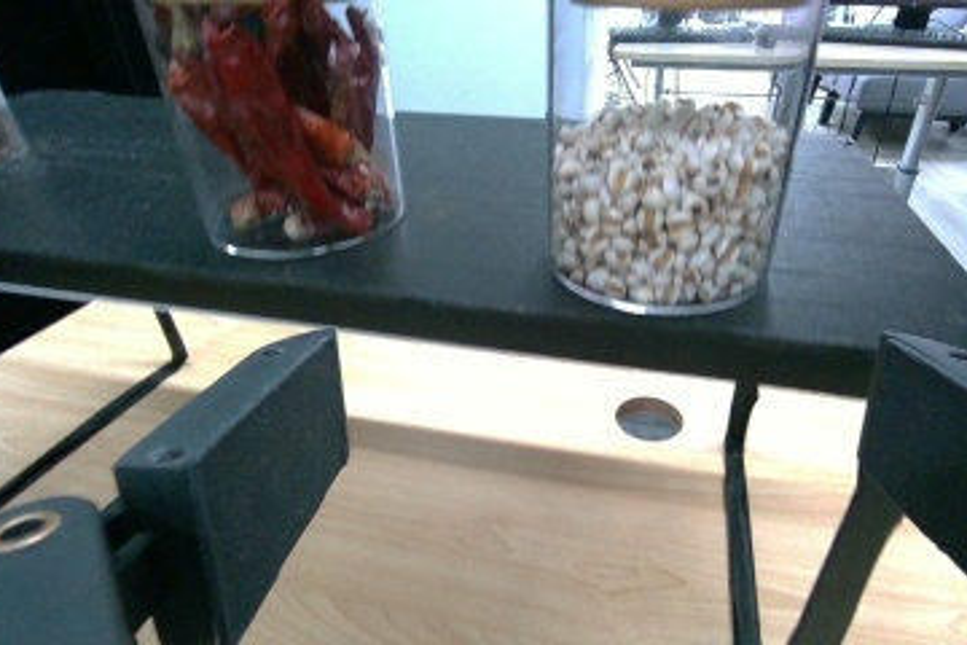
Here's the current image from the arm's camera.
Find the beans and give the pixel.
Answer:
column 670, row 202
